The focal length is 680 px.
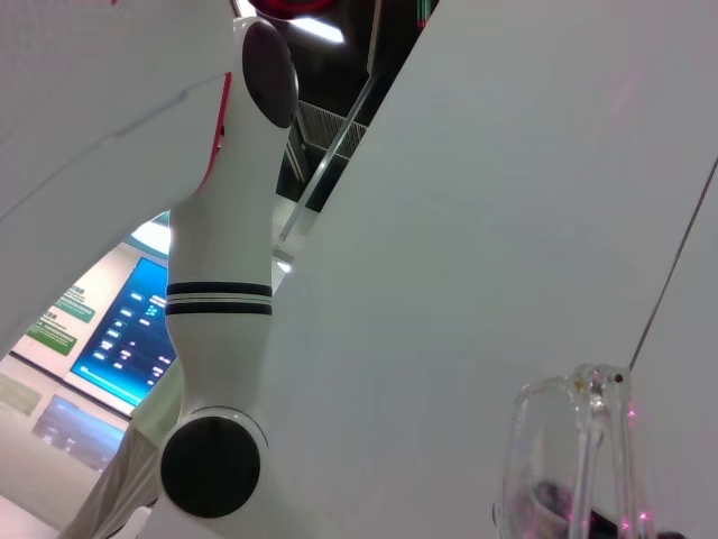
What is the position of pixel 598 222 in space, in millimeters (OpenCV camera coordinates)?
(220, -46, 648)

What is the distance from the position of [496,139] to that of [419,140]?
7.7 centimetres

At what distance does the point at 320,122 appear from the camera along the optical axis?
3.063m

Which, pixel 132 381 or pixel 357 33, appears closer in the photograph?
pixel 357 33

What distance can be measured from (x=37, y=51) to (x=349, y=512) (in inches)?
18.69

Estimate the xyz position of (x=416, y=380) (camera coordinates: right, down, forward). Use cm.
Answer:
(4.5, 9.8, 61.3)

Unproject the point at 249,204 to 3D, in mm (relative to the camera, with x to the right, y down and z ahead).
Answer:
(-68, -39, 397)

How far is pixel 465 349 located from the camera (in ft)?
2.030

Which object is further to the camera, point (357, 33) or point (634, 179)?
point (357, 33)

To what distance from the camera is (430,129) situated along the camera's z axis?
26.94 inches

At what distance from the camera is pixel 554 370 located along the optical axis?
0.612 m

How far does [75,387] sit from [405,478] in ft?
10.874

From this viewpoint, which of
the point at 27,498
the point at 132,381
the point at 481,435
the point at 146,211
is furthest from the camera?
the point at 132,381

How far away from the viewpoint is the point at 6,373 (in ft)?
11.025

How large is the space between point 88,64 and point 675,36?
652 mm

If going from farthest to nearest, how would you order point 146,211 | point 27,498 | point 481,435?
point 27,498
point 481,435
point 146,211

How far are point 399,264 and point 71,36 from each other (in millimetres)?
452

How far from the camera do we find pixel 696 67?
69.2 cm

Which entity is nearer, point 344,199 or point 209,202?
point 209,202

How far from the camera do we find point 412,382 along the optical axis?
2.010ft

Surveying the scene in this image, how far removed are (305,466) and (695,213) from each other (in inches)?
16.98

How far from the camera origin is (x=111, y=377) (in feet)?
11.611

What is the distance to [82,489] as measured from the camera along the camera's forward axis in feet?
7.900
